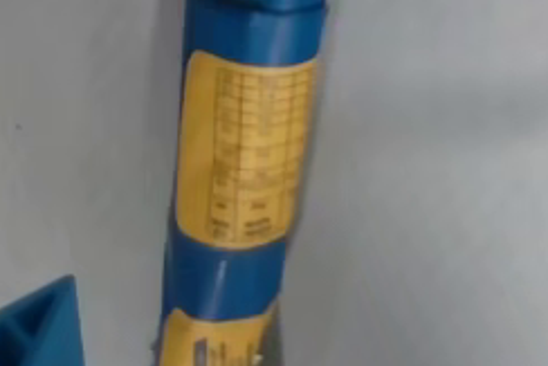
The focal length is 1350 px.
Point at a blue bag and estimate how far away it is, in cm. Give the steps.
Location: (234, 198)
Endpoints: (174, 178), (300, 196)
Size in the image = √((300 - 174)² + (196 - 178)²) = 127 px
Physical size ≈ 3.3 cm
Distance from the camera = focal length · physical size / size in the image = 1350 · 3.3 / 127 = 35.1 cm
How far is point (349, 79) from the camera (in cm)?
36.4
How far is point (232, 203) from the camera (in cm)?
34.0
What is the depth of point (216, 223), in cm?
34.3
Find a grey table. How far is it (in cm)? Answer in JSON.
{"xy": [537, 144], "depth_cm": 37.3}
